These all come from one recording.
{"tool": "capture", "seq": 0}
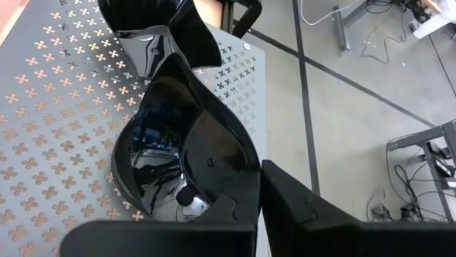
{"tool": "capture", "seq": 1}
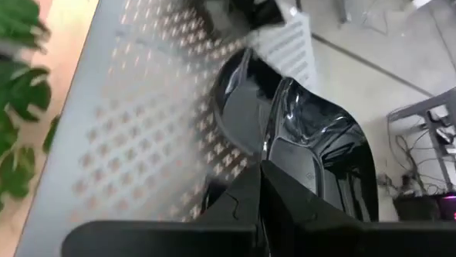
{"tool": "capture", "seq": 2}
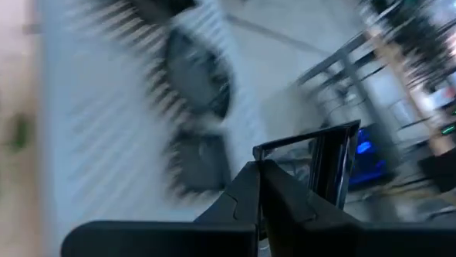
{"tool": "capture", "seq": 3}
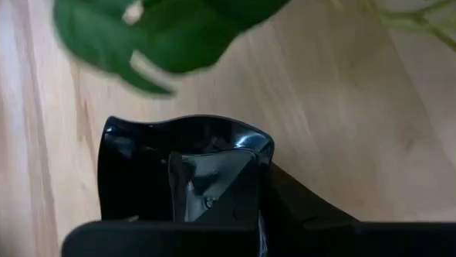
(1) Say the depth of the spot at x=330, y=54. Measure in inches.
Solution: 4.8 inches.
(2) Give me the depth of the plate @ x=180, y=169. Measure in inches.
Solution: 4.4 inches.
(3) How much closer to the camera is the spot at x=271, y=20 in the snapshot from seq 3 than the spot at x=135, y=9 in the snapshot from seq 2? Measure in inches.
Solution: 5.4 inches.
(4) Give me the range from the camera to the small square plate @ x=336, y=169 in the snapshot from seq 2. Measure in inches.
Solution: 4.5 inches.
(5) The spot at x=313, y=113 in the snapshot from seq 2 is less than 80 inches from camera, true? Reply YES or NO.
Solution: NO.
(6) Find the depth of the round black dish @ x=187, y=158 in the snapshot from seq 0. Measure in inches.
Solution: 5.1 inches.
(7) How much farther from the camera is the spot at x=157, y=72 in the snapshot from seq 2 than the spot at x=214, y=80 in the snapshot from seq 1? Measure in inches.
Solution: 1.6 inches.
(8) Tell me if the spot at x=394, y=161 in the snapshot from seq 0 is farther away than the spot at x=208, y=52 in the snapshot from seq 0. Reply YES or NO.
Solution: YES.
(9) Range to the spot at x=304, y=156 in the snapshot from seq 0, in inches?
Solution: 68.6 inches.
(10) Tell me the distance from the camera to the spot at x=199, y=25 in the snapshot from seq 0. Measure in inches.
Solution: 9.3 inches.
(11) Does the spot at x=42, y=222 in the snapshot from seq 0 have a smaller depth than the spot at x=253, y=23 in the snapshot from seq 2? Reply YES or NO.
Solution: YES.
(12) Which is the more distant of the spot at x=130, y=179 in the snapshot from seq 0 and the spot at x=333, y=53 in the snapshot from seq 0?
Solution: The spot at x=333, y=53 in the snapshot from seq 0.
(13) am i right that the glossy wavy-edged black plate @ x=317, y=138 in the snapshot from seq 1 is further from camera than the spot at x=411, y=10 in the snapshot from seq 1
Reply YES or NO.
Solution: NO.
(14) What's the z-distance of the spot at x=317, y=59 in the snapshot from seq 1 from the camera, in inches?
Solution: 83.6 inches.
